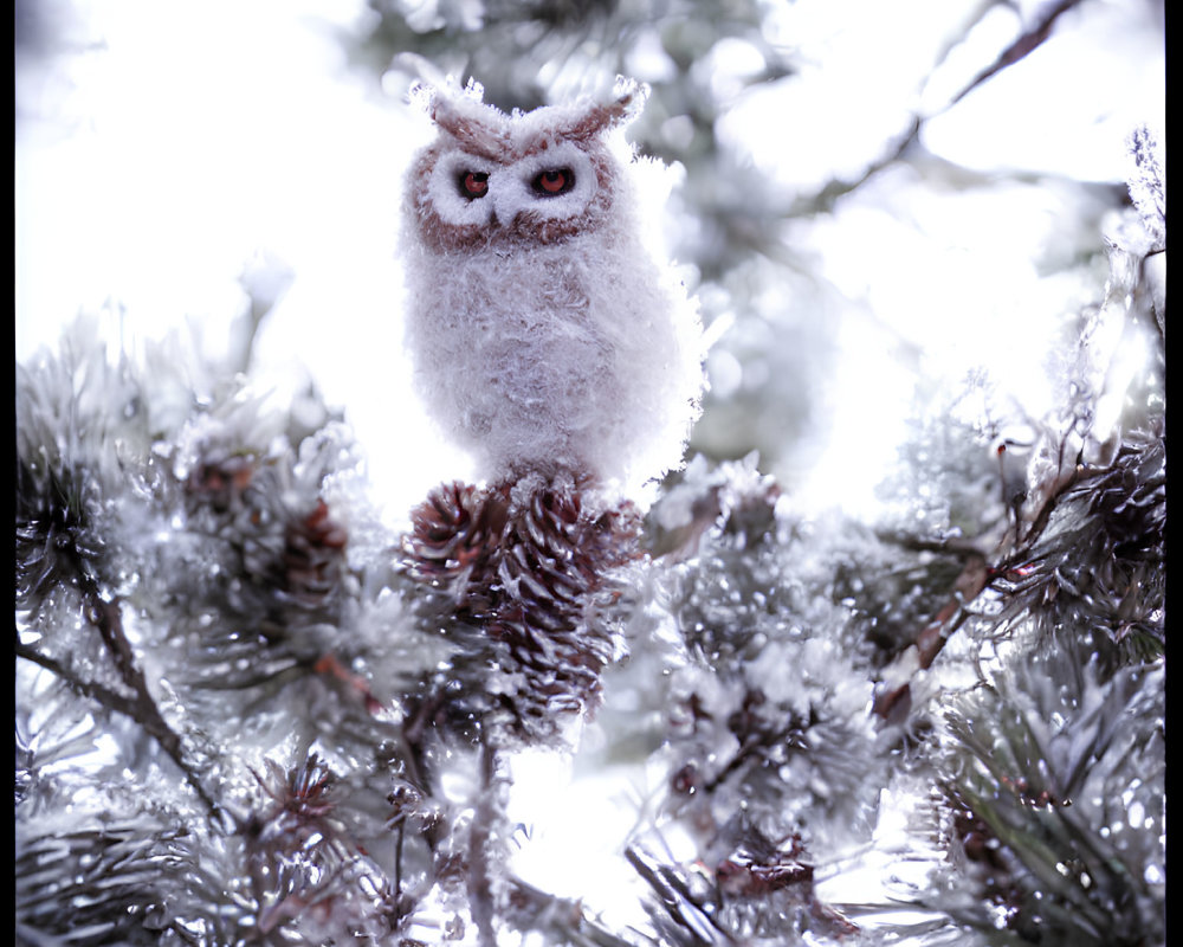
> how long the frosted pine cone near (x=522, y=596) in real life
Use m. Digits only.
0.060
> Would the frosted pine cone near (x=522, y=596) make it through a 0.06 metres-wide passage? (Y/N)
Y
